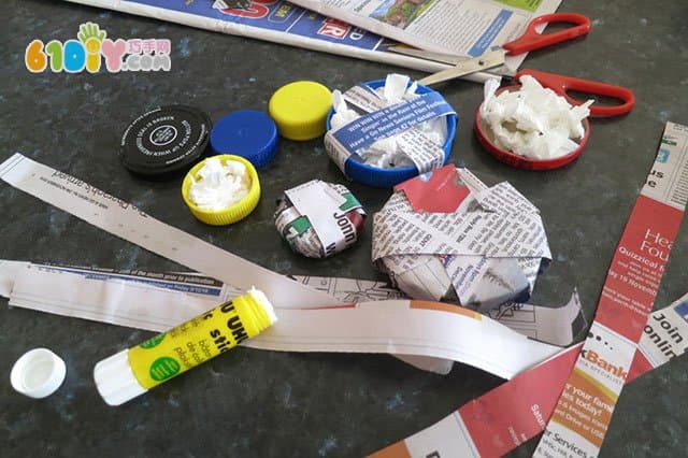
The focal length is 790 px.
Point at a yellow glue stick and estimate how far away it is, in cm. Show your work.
Position in the image: (182, 347)
Endpoints: (98, 388), (270, 304)
Apparent size = √((270 - 98)² + (388 - 304)²) = 191 px
Real size ≈ 8.7 cm
Distance from the camera = focal length · real size / apparent size = 790 · 8.7 / 191 = 36.0 cm
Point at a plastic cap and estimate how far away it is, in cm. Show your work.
Position in the image: (393, 173)
Endpoints: (350, 179), (454, 114)
Apparent size = √((454 - 350)² + (179 - 114)²) = 123 px
Real size ≈ 6.4 cm
Distance from the camera = focal length · real size / apparent size = 790 · 6.4 / 123 = 41.1 cm
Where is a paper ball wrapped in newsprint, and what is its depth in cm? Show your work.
Position in the image: (460, 241)
Endpoints: (374, 224), (550, 258)
Apparent size = √((550 - 374)² + (258 - 224)²) = 179 px
Real size ≈ 8.5 cm
Distance from the camera = focal length · real size / apparent size = 790 · 8.5 / 179 = 37.5 cm
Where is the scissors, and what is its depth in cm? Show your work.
Position in the image: (543, 77)
Endpoints: (392, 47), (633, 95)
Apparent size = √((633 - 392)² + (95 - 47)²) = 246 px
Real size ≈ 14.5 cm
Distance from the camera = focal length · real size / apparent size = 790 · 14.5 / 246 = 46.6 cm
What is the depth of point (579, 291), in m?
0.38
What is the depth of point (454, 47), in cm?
48.5
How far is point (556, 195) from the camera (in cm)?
41.6
